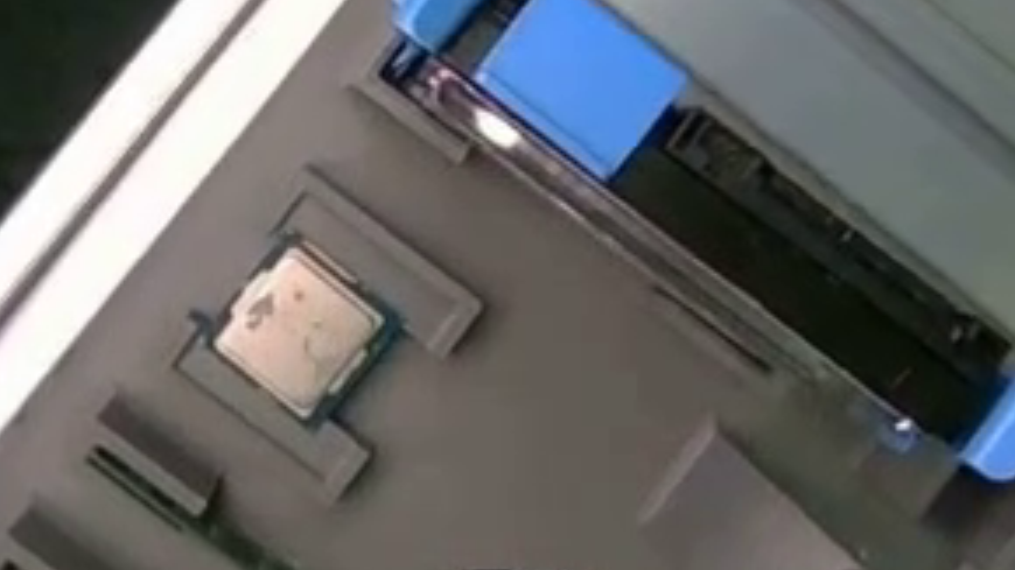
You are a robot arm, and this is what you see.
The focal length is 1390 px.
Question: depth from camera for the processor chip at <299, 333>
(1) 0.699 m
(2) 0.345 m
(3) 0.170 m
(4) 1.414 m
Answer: (2) 0.345 m

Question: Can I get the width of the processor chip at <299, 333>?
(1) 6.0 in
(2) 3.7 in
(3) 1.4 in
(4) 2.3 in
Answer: (3) 1.4 in

